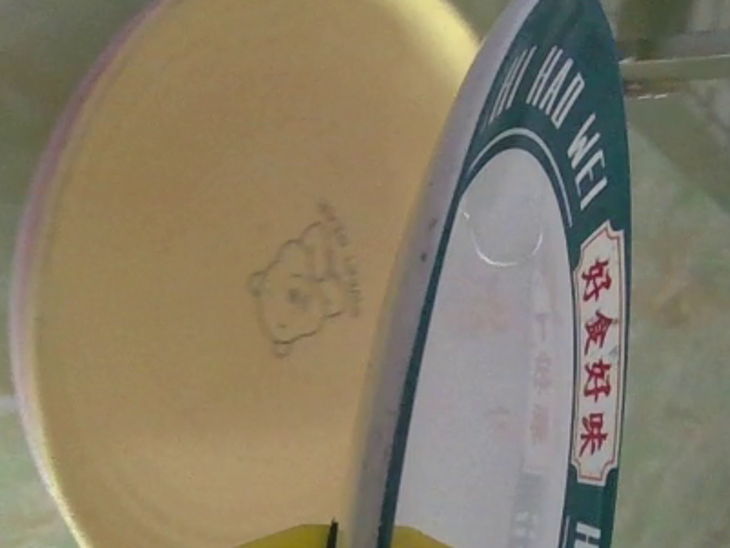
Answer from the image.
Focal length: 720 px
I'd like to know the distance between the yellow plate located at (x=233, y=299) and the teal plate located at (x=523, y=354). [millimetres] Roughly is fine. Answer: 94 millimeters
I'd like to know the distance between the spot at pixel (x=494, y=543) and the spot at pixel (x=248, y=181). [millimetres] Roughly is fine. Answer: 126 millimeters
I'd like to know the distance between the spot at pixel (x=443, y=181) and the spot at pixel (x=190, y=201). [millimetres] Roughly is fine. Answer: 144 millimeters
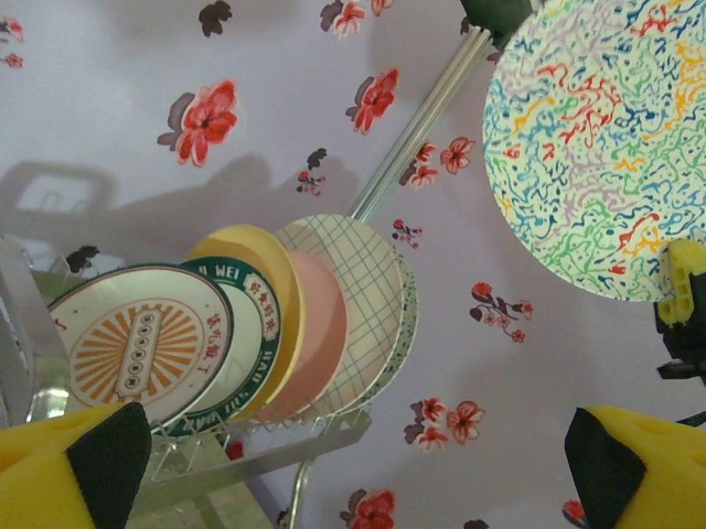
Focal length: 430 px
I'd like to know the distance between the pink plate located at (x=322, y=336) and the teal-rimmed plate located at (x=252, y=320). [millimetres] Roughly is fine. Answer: 84 millimeters
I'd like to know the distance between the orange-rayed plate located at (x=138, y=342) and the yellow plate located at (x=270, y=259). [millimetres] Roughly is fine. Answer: 141 millimeters
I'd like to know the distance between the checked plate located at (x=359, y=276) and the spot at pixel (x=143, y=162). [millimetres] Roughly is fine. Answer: 293 millimeters
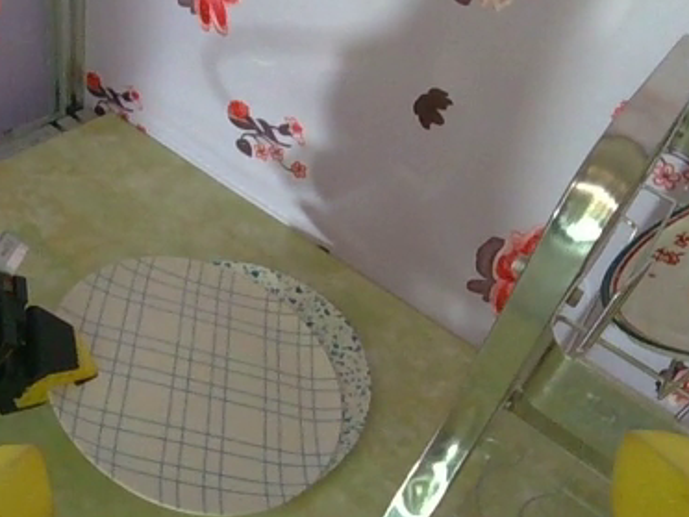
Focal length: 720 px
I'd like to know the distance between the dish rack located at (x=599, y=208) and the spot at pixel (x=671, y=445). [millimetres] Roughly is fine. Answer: 196 millimeters
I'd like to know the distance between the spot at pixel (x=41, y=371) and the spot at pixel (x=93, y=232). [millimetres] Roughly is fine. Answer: 276 millimeters
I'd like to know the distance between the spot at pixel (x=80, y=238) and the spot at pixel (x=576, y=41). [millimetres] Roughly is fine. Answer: 506 millimeters
